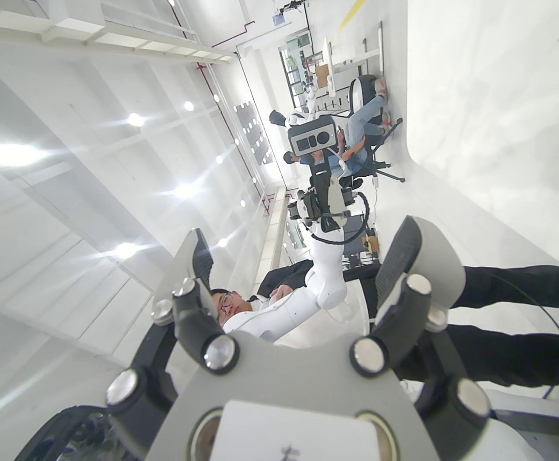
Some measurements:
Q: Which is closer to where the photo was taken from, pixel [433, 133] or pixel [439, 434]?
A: pixel [439, 434]
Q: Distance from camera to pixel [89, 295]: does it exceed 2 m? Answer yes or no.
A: yes
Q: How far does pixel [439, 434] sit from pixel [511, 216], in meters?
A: 0.31 m
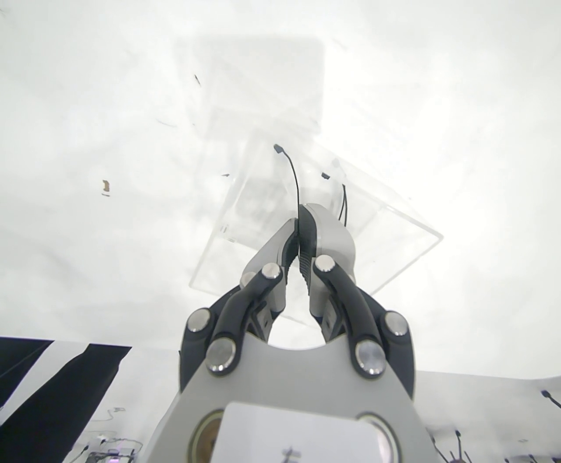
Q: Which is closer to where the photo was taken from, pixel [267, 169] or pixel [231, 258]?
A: pixel [267, 169]
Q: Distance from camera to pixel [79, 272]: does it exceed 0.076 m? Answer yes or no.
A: yes
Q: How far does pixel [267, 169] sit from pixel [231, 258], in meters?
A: 0.08 m
